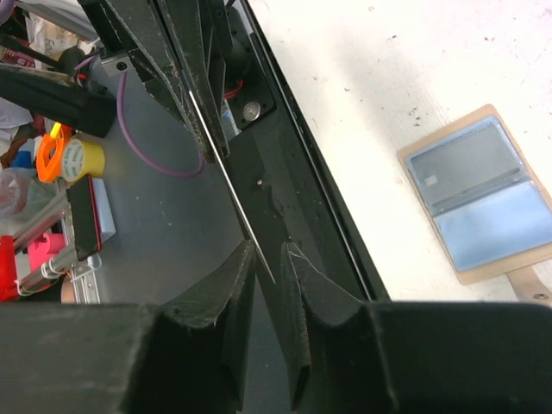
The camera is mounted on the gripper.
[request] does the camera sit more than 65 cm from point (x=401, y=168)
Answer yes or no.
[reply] no
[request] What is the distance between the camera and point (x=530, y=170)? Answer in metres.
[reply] About 0.32 m from the camera.
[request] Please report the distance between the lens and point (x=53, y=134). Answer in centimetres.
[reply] It's roughly 76 cm from the lens.
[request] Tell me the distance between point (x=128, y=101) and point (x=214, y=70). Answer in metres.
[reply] approx 0.54 m
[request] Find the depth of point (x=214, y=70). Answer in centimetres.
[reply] Roughly 20 cm.
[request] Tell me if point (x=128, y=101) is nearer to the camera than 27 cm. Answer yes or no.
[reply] no
